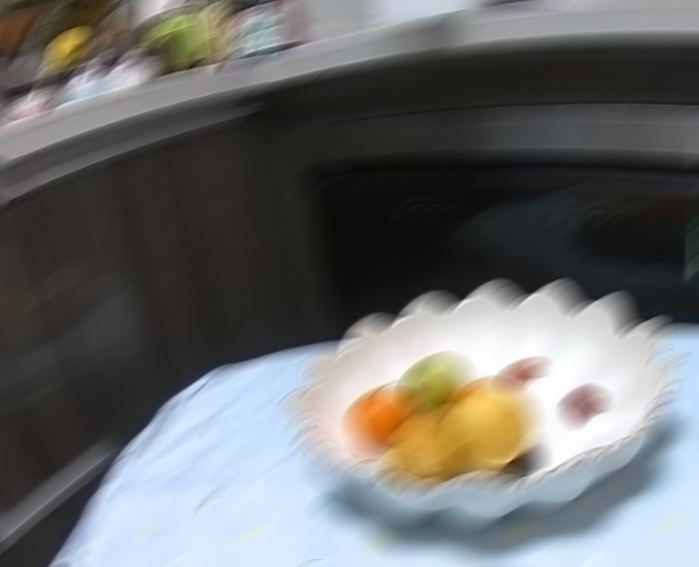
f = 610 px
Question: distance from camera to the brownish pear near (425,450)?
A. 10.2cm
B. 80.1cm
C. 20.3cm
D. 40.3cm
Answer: D. 40.3cm

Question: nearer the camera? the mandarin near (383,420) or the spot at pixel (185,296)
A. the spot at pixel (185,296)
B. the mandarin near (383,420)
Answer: B. the mandarin near (383,420)

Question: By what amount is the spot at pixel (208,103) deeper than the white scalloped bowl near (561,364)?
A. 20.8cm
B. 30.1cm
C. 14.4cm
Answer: B. 30.1cm

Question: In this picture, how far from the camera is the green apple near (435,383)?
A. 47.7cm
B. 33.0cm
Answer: A. 47.7cm

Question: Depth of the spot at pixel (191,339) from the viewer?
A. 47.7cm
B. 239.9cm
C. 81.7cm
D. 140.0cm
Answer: C. 81.7cm

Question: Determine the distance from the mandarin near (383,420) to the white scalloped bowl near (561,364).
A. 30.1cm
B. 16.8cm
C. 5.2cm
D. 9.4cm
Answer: B. 16.8cm

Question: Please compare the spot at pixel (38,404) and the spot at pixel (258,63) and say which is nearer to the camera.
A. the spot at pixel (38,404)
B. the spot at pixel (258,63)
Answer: A. the spot at pixel (38,404)

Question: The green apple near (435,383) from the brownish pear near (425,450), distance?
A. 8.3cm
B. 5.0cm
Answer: A. 8.3cm

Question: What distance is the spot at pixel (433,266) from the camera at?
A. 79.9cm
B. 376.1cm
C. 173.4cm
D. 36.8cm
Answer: A. 79.9cm

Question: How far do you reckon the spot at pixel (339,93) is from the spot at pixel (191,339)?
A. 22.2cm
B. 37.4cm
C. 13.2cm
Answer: B. 37.4cm

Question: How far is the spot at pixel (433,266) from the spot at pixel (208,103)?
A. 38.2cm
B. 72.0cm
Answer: A. 38.2cm

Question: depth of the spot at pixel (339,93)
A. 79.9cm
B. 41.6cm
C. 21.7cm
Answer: A. 79.9cm

